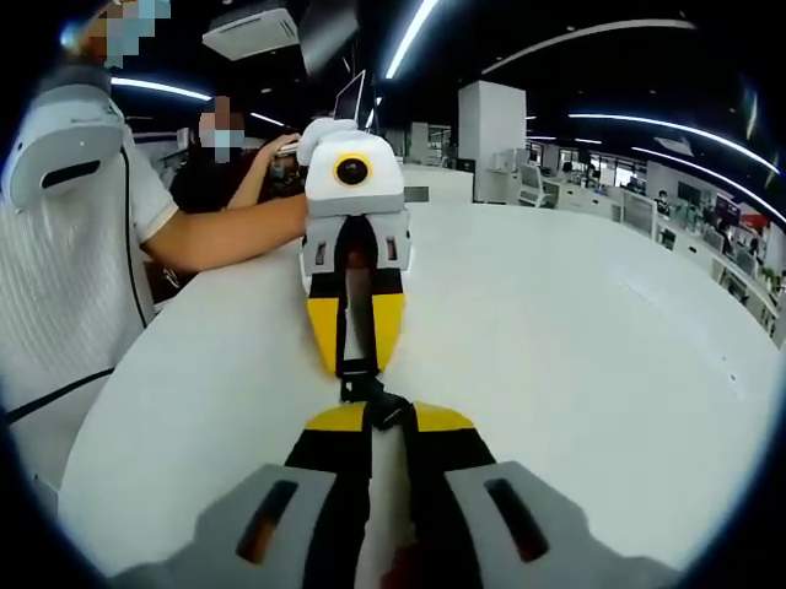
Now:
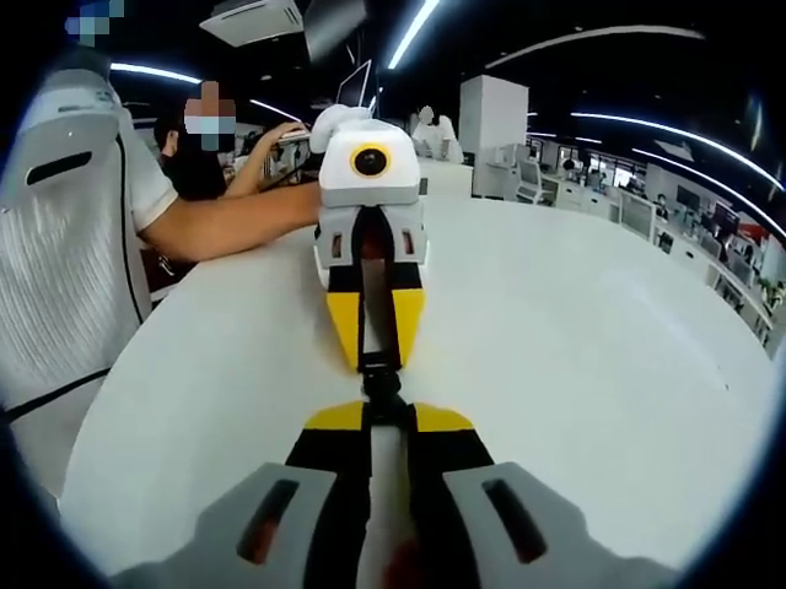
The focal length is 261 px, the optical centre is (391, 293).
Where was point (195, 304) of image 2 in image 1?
[196, 313]
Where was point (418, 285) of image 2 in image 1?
[399, 290]
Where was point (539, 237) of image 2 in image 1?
[535, 239]
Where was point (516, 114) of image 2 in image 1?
[514, 119]
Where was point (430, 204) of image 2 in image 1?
[427, 211]
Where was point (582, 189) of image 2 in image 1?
[583, 190]
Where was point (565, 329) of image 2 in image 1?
[557, 329]
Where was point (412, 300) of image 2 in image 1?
[391, 305]
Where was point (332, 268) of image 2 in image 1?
[314, 275]
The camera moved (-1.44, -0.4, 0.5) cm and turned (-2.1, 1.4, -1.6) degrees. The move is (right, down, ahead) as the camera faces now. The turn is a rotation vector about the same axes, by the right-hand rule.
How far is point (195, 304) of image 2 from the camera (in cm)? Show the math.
Same point in image 1: (196, 313)
Lens distortion: too large to triangulate
Estimated depth ≈ 20.7 cm
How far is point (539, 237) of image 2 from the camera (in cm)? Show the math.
Same point in image 1: (535, 239)
Lens distortion: too large to triangulate
Estimated depth ≈ 39.2 cm
